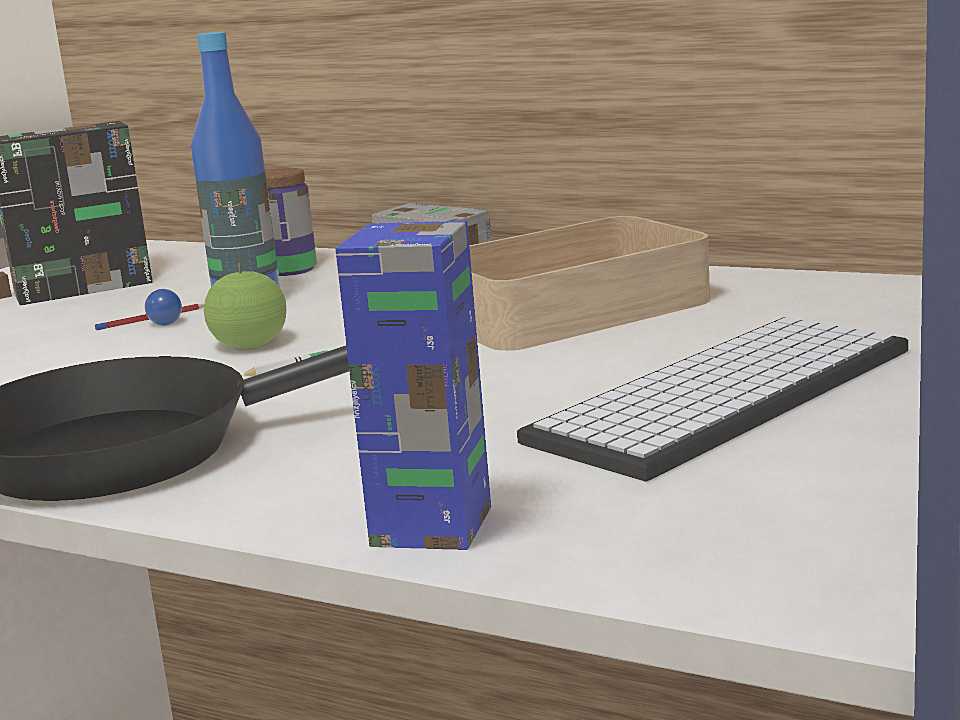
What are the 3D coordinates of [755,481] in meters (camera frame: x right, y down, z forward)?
(0.194, 0.086, 0.967)

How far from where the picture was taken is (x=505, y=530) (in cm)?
92.2

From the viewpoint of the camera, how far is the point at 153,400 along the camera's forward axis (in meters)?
1.213

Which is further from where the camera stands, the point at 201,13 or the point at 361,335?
the point at 201,13

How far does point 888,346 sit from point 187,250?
1017mm

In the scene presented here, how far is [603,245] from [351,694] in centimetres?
86.9

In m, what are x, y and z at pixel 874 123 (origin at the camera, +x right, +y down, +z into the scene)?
(0.408, -0.245, 1.419)

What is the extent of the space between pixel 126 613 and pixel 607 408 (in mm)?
2018

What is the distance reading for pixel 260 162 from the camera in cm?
148.9

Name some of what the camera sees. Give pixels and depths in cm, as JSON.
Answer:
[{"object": "keyboard", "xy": [710, 397], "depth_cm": 108.9}, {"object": "pencil", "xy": [140, 318], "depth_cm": 151.7}]

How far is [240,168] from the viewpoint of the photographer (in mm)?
1468

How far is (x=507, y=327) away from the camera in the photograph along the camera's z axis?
4.267ft

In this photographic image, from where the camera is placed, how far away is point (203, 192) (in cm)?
148.2

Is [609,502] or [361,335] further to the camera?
[609,502]

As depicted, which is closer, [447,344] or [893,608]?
[893,608]

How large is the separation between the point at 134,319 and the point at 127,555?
575 mm

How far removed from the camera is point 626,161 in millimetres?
1564

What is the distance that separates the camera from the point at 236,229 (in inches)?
58.42
